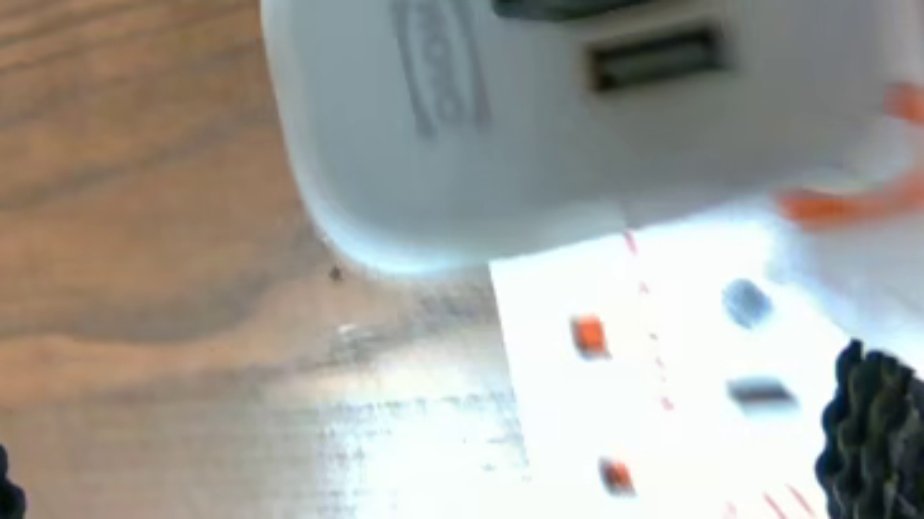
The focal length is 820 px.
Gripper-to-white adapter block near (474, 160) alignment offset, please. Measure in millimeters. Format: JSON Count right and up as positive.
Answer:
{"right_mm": 9, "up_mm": 34}
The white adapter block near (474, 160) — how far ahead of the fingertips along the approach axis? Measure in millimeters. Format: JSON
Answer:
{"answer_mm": 11}
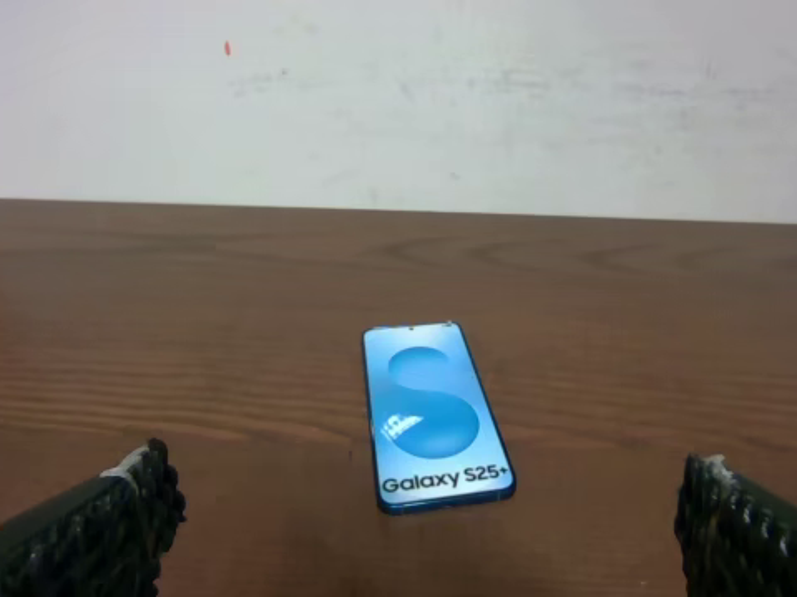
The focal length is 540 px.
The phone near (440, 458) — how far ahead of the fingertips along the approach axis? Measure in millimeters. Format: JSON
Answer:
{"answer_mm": 160}
